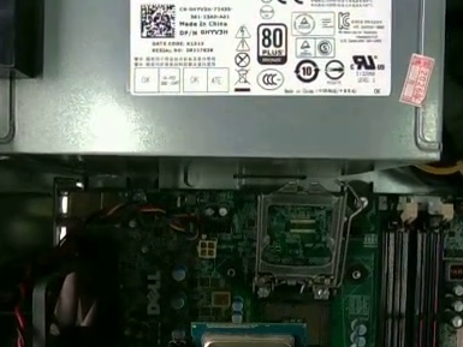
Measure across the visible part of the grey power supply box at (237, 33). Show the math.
Actual span ≈ 11.9 cm
Endpoints: (45, 30), (443, 38)
Apparent span = √((443 − 45)² + (38 − 30)²) = 398 px
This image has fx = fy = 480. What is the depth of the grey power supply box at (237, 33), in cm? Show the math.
Distance = focal length × actual span ÷ apparent span = 480 × 11.9 ÷ 398 = 14.4 cm
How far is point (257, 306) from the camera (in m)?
0.287
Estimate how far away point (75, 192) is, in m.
0.260
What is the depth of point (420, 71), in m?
0.142
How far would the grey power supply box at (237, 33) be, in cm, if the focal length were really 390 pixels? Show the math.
Distance = focal length × actual span ÷ apparent span = 390 × 11.9 ÷ 398 = 11.7 cm
